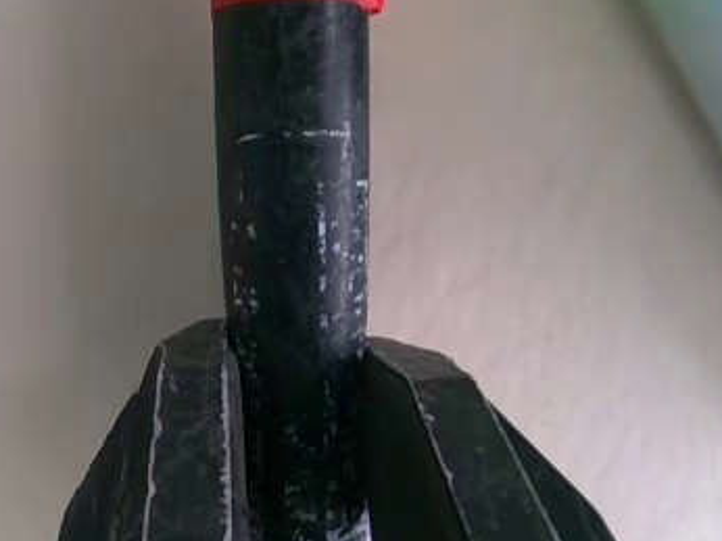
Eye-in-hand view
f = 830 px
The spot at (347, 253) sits 9.0 cm from the camera.
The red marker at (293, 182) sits 8.7 cm from the camera.
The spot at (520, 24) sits 11.0 cm from the camera.
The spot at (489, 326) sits 11.3 cm from the camera.
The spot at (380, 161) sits 10.8 cm from the camera.
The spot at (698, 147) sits 11.7 cm from the camera.
